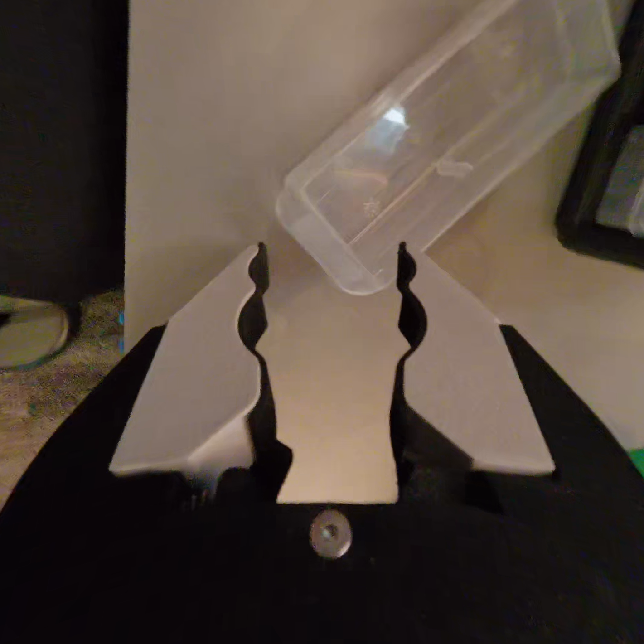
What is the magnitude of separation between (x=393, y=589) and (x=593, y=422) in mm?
50

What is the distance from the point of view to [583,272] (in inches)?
9.62

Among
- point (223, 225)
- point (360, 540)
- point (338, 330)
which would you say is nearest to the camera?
point (360, 540)

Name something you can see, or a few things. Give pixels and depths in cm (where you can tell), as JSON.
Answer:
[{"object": "dark mass", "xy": [7, 58], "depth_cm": 12.1}, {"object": "table", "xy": [229, 35], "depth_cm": 13.0}, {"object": "clear drawer", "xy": [464, 119]}]

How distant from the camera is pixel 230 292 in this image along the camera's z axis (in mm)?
103

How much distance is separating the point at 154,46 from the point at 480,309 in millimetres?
146

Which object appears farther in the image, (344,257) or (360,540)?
(344,257)

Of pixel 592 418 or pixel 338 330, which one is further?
pixel 338 330

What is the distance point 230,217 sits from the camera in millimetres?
160

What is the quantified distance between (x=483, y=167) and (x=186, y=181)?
0.15 meters

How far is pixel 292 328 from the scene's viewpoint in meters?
0.19

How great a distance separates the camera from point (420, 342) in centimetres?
9.1

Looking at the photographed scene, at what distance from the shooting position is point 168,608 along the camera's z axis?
1.88 inches

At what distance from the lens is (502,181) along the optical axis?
0.639 ft

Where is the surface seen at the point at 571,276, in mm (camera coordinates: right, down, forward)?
(171, -33, 242)

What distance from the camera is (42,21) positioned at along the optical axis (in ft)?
0.39

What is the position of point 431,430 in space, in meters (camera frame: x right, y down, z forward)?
(0.020, 0.019, 0.070)
